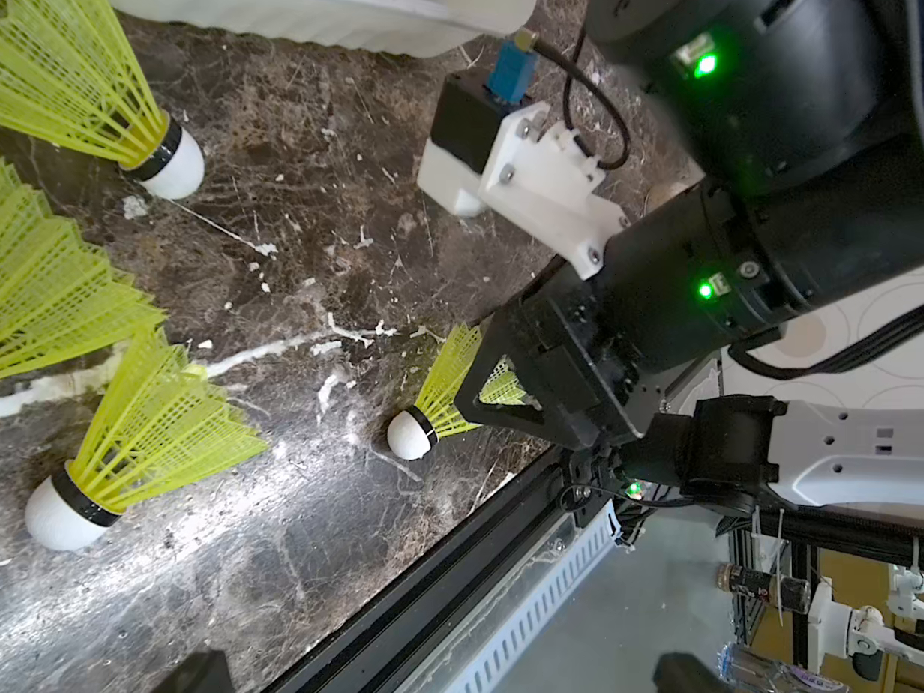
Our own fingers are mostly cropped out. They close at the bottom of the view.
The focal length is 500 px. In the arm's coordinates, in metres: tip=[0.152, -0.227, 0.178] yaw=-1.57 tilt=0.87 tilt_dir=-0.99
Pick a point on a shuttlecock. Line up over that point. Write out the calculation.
Shuttlecock: pixel (29, 301)
Spot straight below the gripper: (162, 504)
Offset right in the picture ≈ -0.047 m
Offset up in the picture ≈ 0.073 m
Picture right, in the arm's axes = (cos(yaw), sin(yaw)) = (cos(-1.57), sin(-1.57)) = (0.001, -1.000)
Picture up, in the arm's axes = (-sin(yaw), cos(yaw)) = (1.000, 0.001)
Move = offset right × picture right + offset up × picture up = -0.047 × (0.001, -1.000) + 0.073 × (1.000, 0.001) = (0.073, 0.047) m
Target = tip + move = (0.152, -0.227) + (0.073, 0.047) = (0.225, -0.180) m
Length of the move = √(0.073² + 0.047²) = 0.087 m
Lined up to begin with (within 0.02 m)? 0.087 ≥ 0.02, so no
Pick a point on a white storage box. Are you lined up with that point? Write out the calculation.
White storage box: pixel (419, 17)
Spot straight below the gripper: (162, 504)
Offset right in the picture ≈ 0.089 m
Offset up in the picture ≈ 0.199 m
Picture right, in the arm's axes = (cos(yaw), sin(yaw)) = (cos(-1.57), sin(-1.57)) = (0.001, -1.000)
Picture up, in the arm's axes = (-sin(yaw), cos(yaw)) = (1.000, 0.001)
Move = offset right × picture right + offset up × picture up = 0.089 × (0.001, -1.000) + 0.199 × (1.000, 0.001) = (0.199, -0.089) m
Target = tip + move = (0.152, -0.227) + (0.199, -0.089) = (0.351, -0.316) m
Length of the move = √(0.199² + (-0.089)²) = 0.218 m
Lined up (within 0.02 m)? 0.218 ≥ 0.02, so no
